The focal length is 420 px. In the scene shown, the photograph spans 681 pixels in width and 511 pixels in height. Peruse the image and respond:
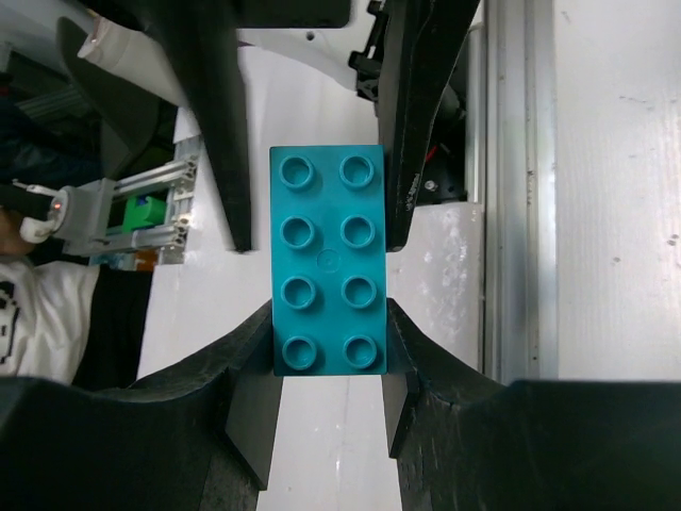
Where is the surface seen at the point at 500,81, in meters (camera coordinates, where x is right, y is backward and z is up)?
(0.161, -0.443, 0.183)

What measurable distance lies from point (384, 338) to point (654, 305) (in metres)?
0.31

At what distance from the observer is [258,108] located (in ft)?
2.19

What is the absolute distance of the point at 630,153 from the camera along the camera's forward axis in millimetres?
352

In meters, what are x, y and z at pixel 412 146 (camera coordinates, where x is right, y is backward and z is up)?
(0.016, -0.109, 0.028)

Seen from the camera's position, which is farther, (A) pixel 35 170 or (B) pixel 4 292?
(A) pixel 35 170

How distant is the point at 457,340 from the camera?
403mm

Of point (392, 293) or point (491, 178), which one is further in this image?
point (392, 293)

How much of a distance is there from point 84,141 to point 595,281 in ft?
10.31

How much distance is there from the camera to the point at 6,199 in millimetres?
801

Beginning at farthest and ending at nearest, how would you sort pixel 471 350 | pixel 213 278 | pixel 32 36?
pixel 32 36 > pixel 213 278 > pixel 471 350

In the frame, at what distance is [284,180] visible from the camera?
0.11 meters

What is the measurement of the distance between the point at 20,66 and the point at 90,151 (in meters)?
0.83

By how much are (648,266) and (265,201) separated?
46.7cm

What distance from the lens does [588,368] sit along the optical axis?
33.9 centimetres

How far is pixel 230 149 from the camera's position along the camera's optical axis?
0.340 feet

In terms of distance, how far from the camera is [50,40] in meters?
2.22
